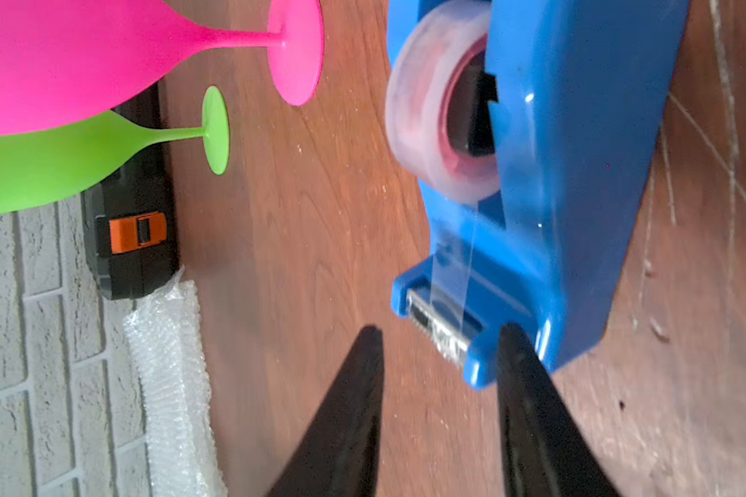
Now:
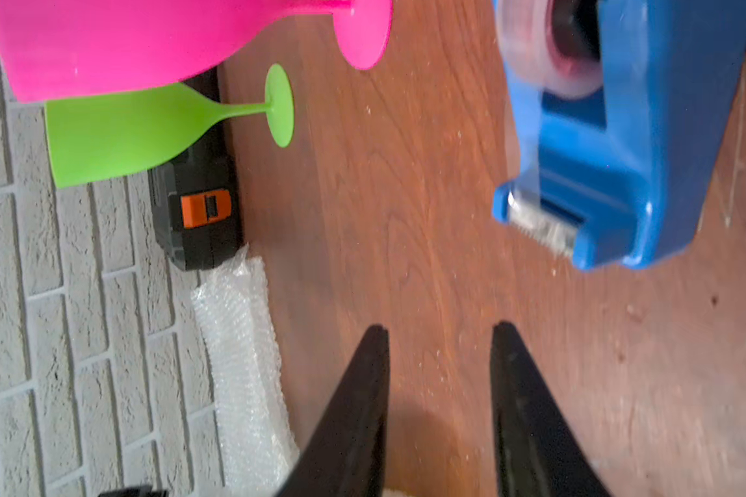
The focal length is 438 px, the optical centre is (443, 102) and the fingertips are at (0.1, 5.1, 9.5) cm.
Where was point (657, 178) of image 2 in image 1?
[557, 285]
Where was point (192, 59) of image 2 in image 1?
[85, 102]
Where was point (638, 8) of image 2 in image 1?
[527, 117]
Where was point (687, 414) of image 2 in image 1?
out of view
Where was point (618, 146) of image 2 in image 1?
[518, 249]
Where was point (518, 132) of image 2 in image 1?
[426, 211]
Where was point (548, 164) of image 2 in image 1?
[451, 253]
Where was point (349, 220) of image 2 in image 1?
[279, 261]
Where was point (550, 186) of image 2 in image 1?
[451, 280]
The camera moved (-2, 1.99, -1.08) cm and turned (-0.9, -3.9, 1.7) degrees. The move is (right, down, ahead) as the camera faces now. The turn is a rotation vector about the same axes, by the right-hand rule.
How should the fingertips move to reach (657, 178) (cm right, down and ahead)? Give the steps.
Match in image 1: (557, 285)
Lens distortion: small
Corrected for the turn = (557, 285) rotated by (0.9, 3.9, -1.7) degrees = (594, 277)
Shift in y = 277 - 178 = 99 px
Pixels from centre = 277 - 102 = 175 px
Depth = (focal length * move down - pixels from centre * move ahead) / shift = (438 * 1.99 - 175 * (-1.08)) / 99 = (871.62 - (-189)) / 99 = 1060.62 / 99 = 10.7 cm
Right of the camera ~ 5.2 cm
Down from the camera ~ 1.7 cm
From the fingertips = (right, down, depth) - fingertips = (5.2, 1.7, 10.7) - (0.1, 5.1, 9.5) = (5.1, -3.4, 1.2) cm
Between the fingers? no
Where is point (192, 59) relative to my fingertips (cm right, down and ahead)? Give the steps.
Match in image 1: (85, 102)
Lens distortion: small
Corrected for the turn = (85, 102) rotated by (0.9, 3.9, -1.7) degrees = (132, 105)
Shift in x = 132 - 192 = -60 px
Pixels from centre = 132 - 443 = -311 px
Depth = (focal length * move right - pixels from centre * move ahead) / shift = (438 * (-2) - (-311) * (-1.08)) / (-60) = (-876 - 335.88) / (-60) = -1211.88 / (-60) = 20.2 cm
Right of the camera ~ -11.5 cm
Down from the camera ~ -1.8 cm
From the fingertips = (right, down, depth) - fingertips = (-11.5, -1.8, 20.2) - (0.1, 5.1, 9.5) = (-11.6, -6.9, 10.7) cm
Between the fingers? no
